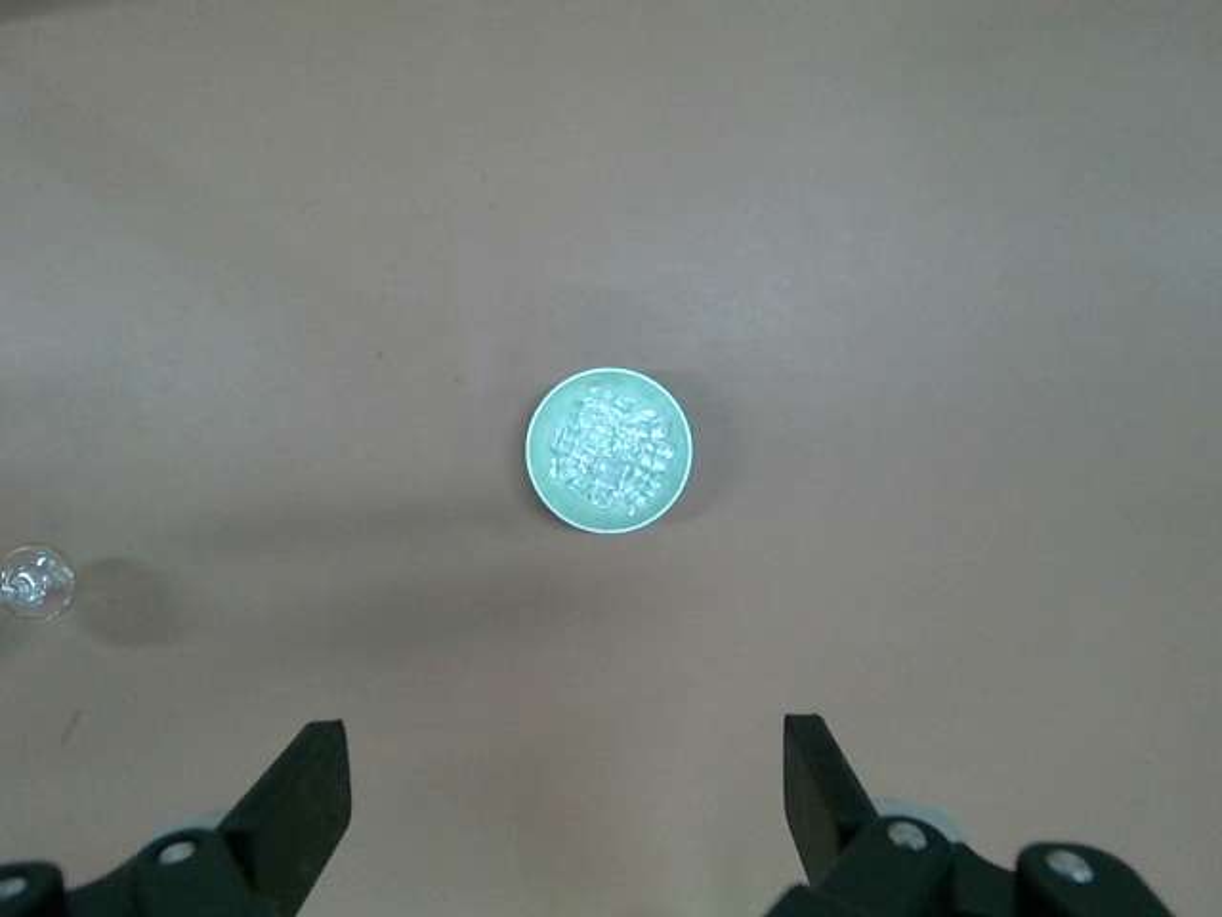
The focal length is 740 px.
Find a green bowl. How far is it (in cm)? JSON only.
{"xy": [558, 409], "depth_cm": 61.9}
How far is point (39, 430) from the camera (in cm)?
65.3
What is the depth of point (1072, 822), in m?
0.684
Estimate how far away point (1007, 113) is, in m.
0.616
